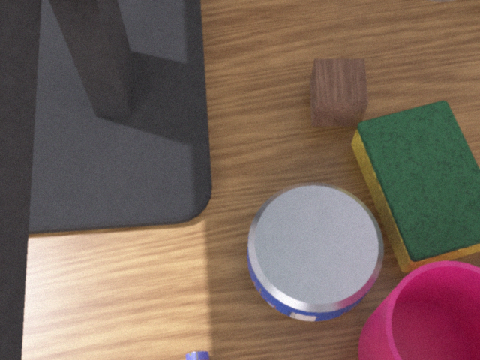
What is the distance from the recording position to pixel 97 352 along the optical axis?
1.372 ft

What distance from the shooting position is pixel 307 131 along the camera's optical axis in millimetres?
481

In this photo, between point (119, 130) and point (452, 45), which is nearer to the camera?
point (119, 130)

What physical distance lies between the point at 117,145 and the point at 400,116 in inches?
7.74

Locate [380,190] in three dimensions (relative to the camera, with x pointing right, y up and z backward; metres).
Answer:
(0.093, -0.007, -0.437)

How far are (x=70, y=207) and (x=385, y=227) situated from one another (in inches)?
8.40

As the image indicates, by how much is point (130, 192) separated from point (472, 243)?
226 millimetres

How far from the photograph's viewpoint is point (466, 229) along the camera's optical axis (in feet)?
1.371

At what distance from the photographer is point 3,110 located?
0.271 m

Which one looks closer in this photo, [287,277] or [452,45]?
[287,277]

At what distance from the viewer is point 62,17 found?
36.9 cm

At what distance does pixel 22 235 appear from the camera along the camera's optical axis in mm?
285

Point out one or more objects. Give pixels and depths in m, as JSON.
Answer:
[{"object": "sponge", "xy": [421, 183], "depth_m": 0.430}, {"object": "can", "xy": [314, 251], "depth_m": 0.408}]

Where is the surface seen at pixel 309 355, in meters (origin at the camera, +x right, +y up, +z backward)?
(0.044, -0.111, -0.418)

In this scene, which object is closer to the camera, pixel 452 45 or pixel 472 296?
pixel 472 296

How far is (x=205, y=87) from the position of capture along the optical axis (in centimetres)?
48.6

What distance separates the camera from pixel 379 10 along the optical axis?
0.524 metres

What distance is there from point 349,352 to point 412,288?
2.41 inches
